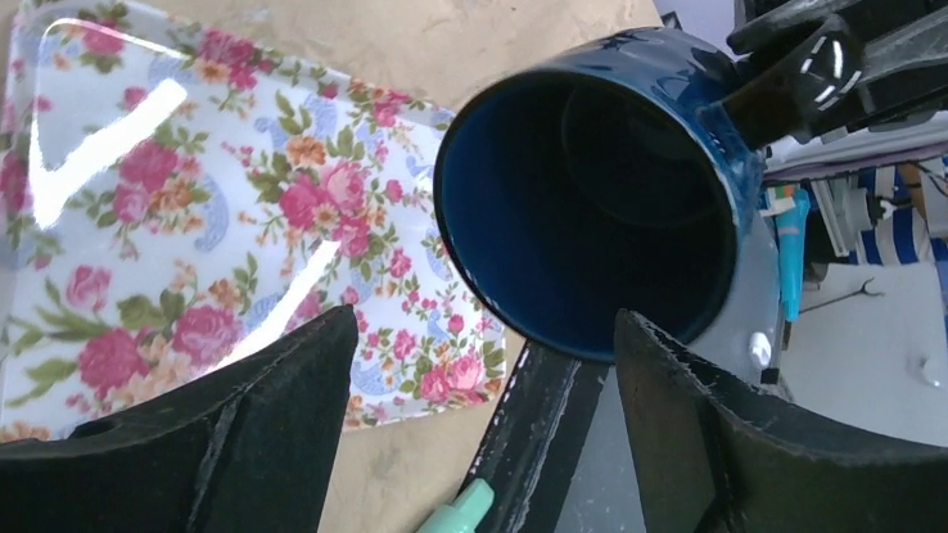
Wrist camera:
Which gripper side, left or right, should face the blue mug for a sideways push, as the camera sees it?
right
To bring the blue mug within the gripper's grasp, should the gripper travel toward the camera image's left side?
no
